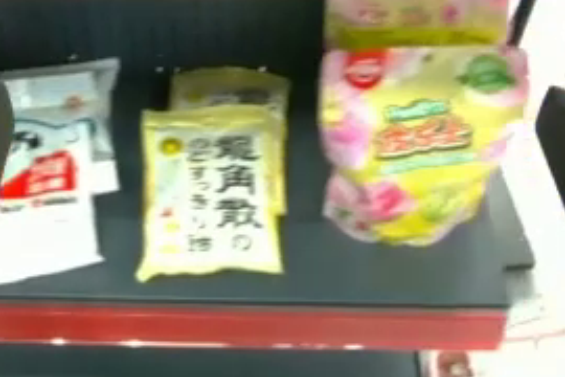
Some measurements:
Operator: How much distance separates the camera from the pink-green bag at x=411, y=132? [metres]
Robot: 0.574 m.
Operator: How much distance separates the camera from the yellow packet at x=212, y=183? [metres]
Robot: 0.675 m.
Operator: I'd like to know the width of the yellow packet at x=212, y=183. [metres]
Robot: 0.118 m.
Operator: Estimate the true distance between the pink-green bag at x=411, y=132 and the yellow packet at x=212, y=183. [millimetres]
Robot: 200 mm.
